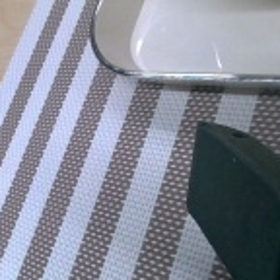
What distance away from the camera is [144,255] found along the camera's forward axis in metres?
0.140

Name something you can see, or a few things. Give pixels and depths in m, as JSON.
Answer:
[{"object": "square plate", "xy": [168, 10], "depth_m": 0.175}]

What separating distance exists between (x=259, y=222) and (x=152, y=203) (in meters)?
0.068

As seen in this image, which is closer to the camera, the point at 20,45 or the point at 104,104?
the point at 104,104

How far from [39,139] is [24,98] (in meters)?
0.028

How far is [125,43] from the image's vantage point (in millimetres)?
173

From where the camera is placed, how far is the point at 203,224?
102 mm

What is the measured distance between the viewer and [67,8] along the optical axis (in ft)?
0.691

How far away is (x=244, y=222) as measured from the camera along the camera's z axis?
0.281 feet

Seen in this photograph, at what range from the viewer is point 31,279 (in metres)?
0.155

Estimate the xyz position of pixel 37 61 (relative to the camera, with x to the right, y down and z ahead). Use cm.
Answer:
(-5.1, -3.9, 20.5)

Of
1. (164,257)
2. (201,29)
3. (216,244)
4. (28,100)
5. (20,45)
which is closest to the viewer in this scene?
(216,244)

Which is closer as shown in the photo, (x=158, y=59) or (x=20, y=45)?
(x=158, y=59)

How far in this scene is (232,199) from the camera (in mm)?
89

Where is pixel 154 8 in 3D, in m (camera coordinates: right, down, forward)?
(0.006, -0.055, 0.180)

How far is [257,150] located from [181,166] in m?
0.059

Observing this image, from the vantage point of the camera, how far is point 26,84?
7.91 inches

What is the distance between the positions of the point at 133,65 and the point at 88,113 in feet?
0.089
